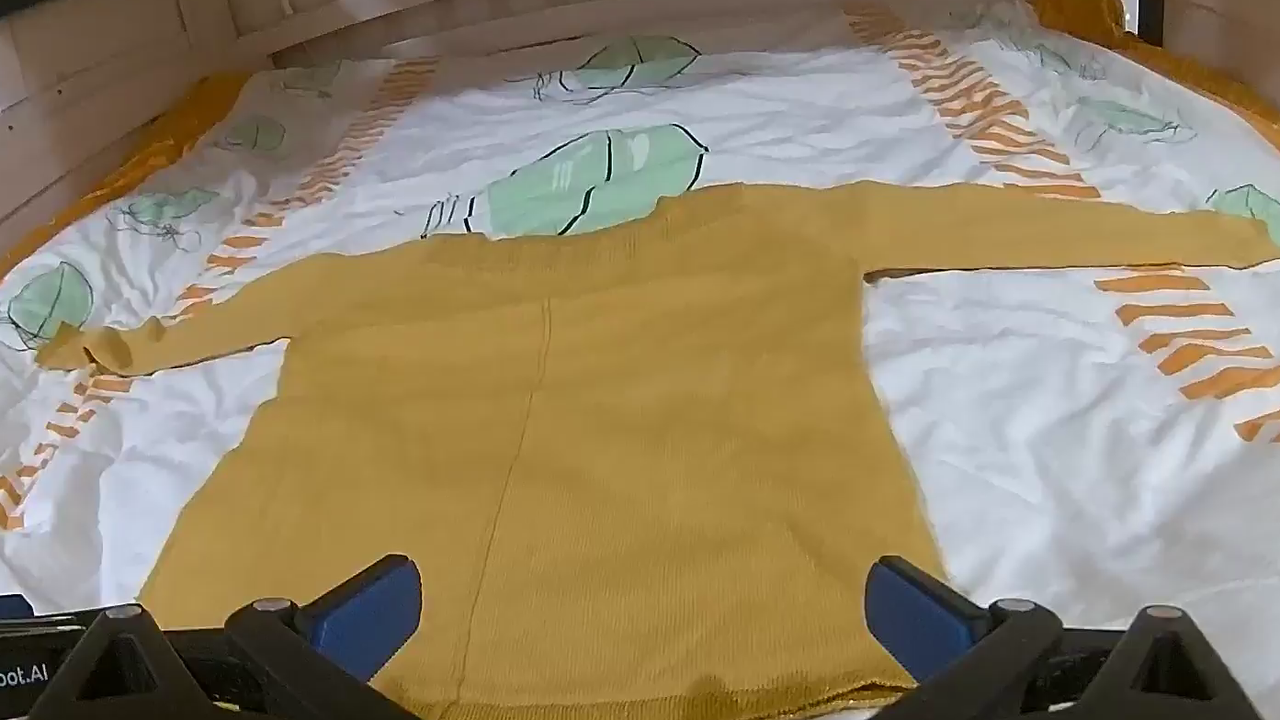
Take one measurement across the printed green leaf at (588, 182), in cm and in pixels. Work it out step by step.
Real size ≈ 21.0 cm
Opposite edges: (491, 212), (705, 147)
Apparent size = √((705 − 491)² + (212 − 147)²) = 224 px
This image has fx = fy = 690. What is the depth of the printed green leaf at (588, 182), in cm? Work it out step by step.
Depth = focal length × real size ÷ apparent size = 690 × 21.0 ÷ 224 = 64.7 cm
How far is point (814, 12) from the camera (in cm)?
102.6
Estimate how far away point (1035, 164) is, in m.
0.509
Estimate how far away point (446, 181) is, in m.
0.678
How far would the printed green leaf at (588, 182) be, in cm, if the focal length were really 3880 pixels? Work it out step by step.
Depth = focal length × real size ÷ apparent size = 3880 × 21.0 ÷ 224 = 363.8 cm
